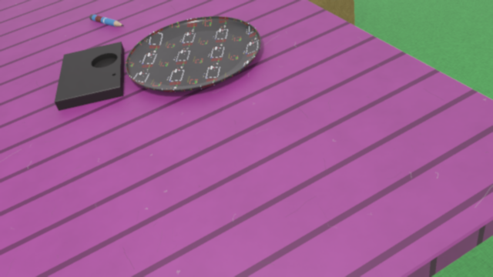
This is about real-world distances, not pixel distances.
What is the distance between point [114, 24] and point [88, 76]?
17 centimetres
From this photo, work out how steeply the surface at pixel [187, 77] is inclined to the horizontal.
0°
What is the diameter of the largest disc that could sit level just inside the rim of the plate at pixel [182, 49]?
20 centimetres
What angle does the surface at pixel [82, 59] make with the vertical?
90°
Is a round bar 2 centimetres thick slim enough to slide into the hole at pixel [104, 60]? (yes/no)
yes
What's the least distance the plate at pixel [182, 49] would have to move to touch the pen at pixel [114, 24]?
8 centimetres
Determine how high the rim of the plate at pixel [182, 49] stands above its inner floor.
1 centimetre
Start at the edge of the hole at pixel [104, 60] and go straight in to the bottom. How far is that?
1 centimetre
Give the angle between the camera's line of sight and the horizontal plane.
39°
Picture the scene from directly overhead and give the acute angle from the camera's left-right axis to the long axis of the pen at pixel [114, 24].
37°
